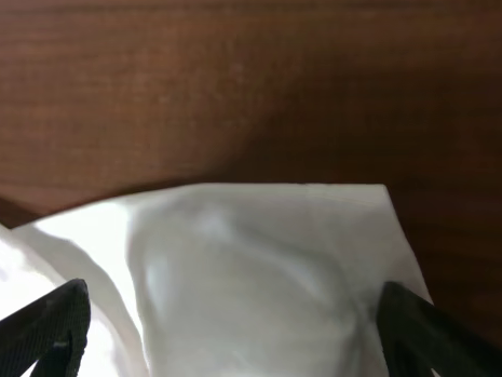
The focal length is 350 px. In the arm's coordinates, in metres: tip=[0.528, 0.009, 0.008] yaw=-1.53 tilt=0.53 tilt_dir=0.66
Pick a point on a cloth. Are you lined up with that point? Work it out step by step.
Cloth: at (234, 272)
Going straight down, the gripper lands at: (244, 296)
Offset right in the image ≈ -0.004 m
Offset up in the image ≈ 0.007 m
Image right, in the arm's axes = (cos(yaw), sin(yaw)) = (cos(-1.53), sin(-1.53)) = (0.041, -0.999)
Image up, in the arm's axes = (-sin(yaw), cos(yaw)) = (0.999, 0.041)
Move = offset right · image right + offset up · image up = -0.004 · (0.041, -0.999) + 0.007 · (0.999, 0.041) = (0.007, 0.004) m
Goal = tip + move = (0.528, 0.009) + (0.007, 0.004) = (0.535, 0.013) m
Length of the move = √(0.007² + 0.004²) = 0.008 m
Lined up (within 0.02 m)? 0.008 < 0.02, so yes
